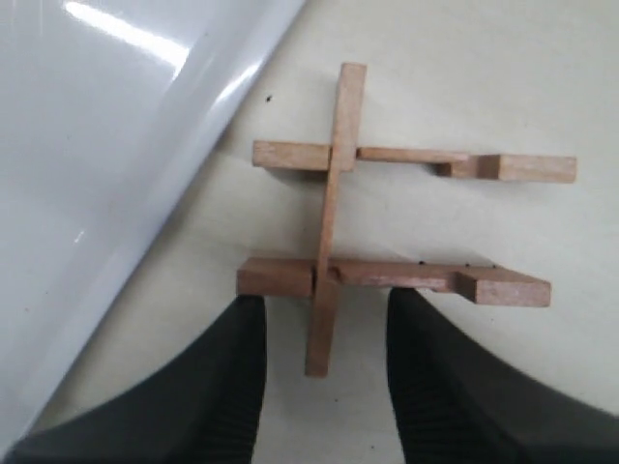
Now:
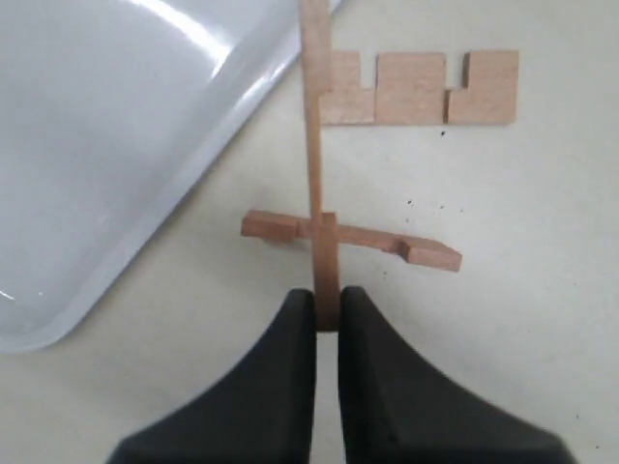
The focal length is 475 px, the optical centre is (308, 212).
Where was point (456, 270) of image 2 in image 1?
moved
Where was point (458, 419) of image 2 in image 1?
on the gripper
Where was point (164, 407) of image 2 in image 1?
out of view
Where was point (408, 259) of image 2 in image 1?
moved
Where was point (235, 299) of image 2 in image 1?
hidden
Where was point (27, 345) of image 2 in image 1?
out of view
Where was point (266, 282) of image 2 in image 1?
hidden
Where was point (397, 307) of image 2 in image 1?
hidden
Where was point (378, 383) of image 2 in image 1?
on the gripper
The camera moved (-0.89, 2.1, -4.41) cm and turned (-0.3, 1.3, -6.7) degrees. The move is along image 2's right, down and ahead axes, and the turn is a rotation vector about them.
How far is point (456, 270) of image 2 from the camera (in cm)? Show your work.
Match in image 1: it moved, so can't triangulate
Depth by eye ≈ 17.9 cm
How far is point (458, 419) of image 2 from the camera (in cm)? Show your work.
Match in image 1: it moves with the camera, so can't triangulate
Depth by eye ≈ 6.1 cm
